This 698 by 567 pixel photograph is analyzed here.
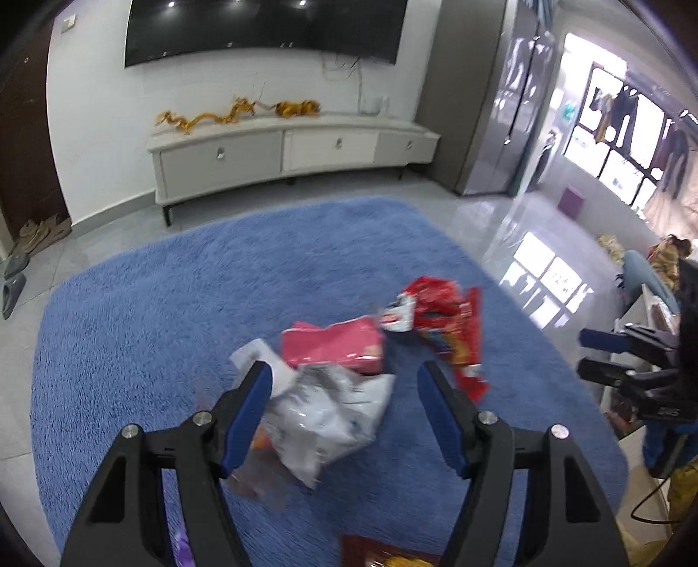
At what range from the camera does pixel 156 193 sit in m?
0.91

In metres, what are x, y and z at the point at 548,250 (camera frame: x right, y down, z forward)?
(1.494, -0.325, 1.531)

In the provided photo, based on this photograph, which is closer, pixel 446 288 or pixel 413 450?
pixel 413 450

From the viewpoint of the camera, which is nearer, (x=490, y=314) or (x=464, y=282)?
(x=490, y=314)

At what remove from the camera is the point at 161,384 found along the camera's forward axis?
6.29 inches

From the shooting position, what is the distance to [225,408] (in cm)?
7.7

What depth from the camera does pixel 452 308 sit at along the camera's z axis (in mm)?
219

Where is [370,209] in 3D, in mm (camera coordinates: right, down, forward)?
(36, -123, 371)

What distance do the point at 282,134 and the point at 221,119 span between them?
31.8cm

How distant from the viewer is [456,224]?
1.44 m

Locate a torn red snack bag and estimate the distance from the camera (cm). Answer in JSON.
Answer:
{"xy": [444, 318], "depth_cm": 21.0}

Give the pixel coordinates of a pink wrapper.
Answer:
(331,344)

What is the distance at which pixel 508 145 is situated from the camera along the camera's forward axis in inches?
62.43

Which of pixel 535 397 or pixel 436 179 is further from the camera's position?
pixel 436 179

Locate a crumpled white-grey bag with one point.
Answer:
(323, 418)

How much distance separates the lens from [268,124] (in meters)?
1.02

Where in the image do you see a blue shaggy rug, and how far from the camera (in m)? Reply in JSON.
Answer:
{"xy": [174, 314], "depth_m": 0.204}

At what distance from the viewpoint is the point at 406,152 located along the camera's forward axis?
5.237 feet

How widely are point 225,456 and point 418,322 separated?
0.610 feet

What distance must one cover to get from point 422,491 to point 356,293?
0.594ft

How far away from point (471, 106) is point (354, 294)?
6.073 ft
